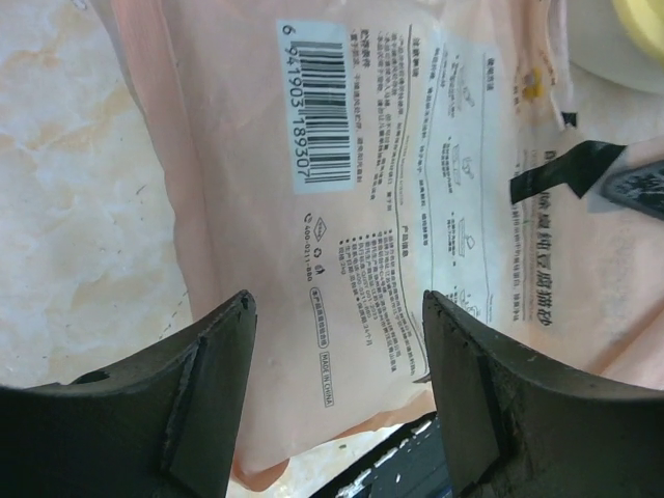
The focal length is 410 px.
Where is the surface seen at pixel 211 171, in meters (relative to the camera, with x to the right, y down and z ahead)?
(-0.054, -0.034, 0.174)

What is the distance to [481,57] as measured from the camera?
0.240 m

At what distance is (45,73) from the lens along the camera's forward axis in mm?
168

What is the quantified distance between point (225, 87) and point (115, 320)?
0.394 ft

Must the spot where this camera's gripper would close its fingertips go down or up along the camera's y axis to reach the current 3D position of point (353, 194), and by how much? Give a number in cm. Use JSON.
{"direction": "up", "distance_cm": 4.5}

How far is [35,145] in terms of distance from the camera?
6.69 inches

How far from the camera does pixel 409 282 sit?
0.754 ft

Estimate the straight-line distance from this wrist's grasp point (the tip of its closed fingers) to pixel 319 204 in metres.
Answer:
0.053

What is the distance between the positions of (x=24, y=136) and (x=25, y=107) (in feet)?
0.039

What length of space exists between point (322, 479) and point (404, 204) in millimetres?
183

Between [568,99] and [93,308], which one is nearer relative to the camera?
[93,308]

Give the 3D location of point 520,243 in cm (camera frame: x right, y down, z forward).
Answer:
(12.4, -0.4, 27.4)

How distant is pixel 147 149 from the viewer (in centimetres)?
18.9

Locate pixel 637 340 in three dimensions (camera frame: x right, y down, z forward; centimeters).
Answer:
(18.7, 5.7, 25.0)

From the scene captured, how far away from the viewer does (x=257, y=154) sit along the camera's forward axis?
0.169 m

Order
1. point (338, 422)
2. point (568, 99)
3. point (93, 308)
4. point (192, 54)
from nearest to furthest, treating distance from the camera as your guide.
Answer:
point (192, 54) → point (93, 308) → point (338, 422) → point (568, 99)

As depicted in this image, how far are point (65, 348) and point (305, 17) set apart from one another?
18.3cm

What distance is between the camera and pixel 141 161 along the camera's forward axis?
0.188 metres

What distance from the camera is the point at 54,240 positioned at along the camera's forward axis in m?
0.177

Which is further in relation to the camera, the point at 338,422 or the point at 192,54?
the point at 338,422

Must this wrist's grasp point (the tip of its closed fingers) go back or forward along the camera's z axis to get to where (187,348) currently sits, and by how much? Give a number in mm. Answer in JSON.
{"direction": "back", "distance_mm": 58}

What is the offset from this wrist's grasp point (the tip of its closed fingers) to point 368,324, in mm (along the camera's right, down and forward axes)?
(15, 19, 57)

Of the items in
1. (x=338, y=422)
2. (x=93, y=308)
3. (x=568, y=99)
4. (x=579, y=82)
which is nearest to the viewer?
(x=93, y=308)

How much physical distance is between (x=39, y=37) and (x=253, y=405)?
18.2 centimetres

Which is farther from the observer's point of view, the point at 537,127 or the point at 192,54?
the point at 537,127

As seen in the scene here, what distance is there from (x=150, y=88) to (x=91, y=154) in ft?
0.131

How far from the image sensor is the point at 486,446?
8.5 centimetres
